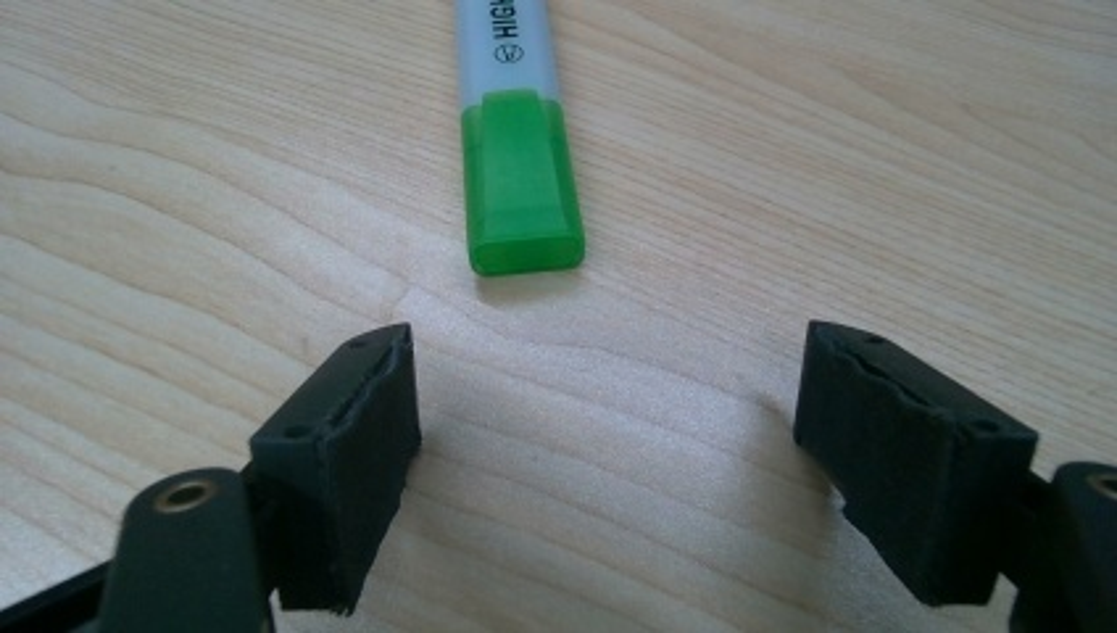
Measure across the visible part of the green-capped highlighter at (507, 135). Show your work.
Actual size ≈ 2.3 cm
Endpoints: (462, 138), (564, 132)
Size in the image = √((564 - 462)² + (138 - 132)²) = 102 px
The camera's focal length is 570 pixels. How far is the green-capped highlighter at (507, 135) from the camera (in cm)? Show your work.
Distance from the camera = focal length · actual size / size in the image = 570 · 2.3 / 102 = 12.9 cm
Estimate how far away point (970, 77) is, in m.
0.159
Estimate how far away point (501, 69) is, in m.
0.137
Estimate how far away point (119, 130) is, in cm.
14.8
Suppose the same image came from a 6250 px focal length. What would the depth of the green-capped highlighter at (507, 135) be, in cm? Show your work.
Distance from the camera = focal length · actual size / size in the image = 6250 · 2.3 / 102 = 140.9 cm
